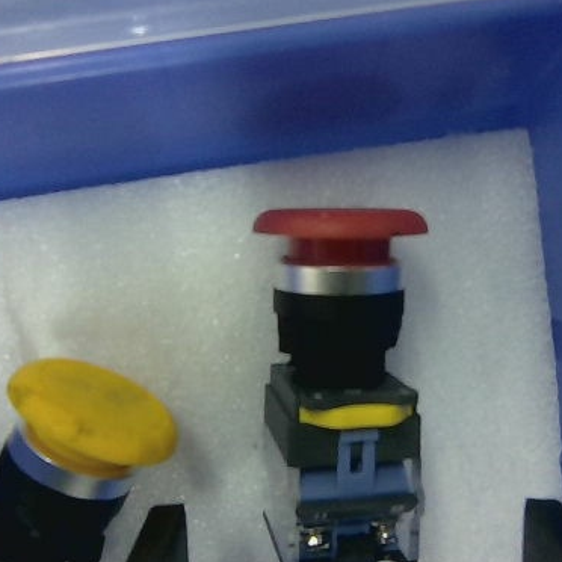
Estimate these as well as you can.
Operator: Quick check: the yellow-capped button at 97,422 or the blue bin at 227,44, which is closer to the claw?
A: the blue bin B: the yellow-capped button
Robot: B
Operator: Before approaching the red-capped button at 328,236, how far must I move horizontally and vertically to be lined up?
A: left: 0.2 in; up: 2.7 in B: left: 0.2 in; down: 2.7 in
Robot: A
